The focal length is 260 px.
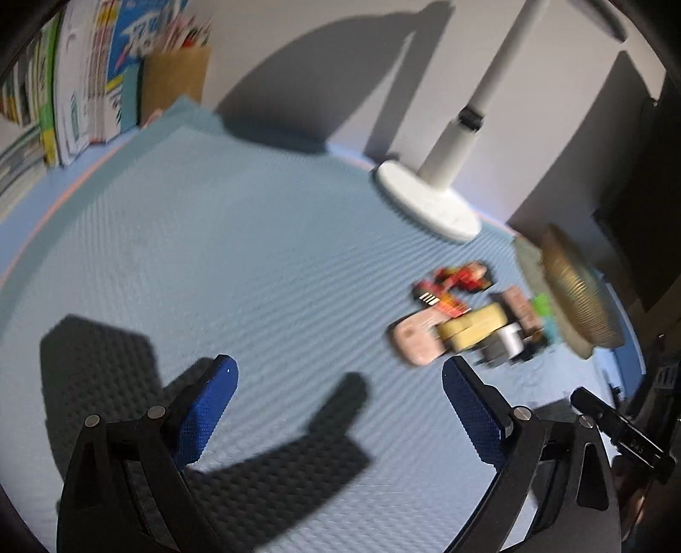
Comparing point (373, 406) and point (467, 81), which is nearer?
point (373, 406)

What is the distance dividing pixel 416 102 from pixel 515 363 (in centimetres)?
36.0

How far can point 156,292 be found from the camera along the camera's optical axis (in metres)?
0.126

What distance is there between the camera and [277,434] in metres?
0.107

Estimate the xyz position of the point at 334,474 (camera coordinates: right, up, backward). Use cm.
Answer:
(-0.2, -9.2, -10.3)

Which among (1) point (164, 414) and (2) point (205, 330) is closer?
(1) point (164, 414)

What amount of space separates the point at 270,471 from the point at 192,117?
1.199 ft

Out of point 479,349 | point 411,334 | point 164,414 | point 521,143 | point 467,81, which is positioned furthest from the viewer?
point 521,143

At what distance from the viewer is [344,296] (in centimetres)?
17.5

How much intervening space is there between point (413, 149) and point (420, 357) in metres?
0.340

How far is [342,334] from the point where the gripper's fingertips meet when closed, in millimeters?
27

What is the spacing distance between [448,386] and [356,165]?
293 mm

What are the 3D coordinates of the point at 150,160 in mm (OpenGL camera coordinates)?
(-187, 125, -190)

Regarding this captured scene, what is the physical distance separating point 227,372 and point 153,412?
0.125 feet

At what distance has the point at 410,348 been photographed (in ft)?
0.513

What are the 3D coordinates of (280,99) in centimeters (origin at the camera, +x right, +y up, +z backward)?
(-8.3, 26.9, -30.4)

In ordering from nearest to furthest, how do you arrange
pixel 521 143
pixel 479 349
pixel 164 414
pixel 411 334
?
1. pixel 164 414
2. pixel 411 334
3. pixel 479 349
4. pixel 521 143

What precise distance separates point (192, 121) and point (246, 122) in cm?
9.0

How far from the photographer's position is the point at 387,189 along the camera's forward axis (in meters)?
0.278

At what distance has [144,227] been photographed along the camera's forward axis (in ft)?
0.479

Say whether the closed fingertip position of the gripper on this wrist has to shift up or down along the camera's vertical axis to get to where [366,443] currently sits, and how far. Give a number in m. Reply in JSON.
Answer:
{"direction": "down", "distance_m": 0.048}

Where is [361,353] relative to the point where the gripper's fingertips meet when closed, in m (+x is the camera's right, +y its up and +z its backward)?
(0.015, -0.007, -0.022)

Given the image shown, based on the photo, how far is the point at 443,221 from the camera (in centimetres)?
26.9

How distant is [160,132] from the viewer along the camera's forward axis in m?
0.214

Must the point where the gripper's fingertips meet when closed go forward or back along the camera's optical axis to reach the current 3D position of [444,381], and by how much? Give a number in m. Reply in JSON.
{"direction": "back", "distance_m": 0.026}

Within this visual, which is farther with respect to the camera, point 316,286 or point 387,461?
point 316,286

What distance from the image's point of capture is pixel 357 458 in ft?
0.367
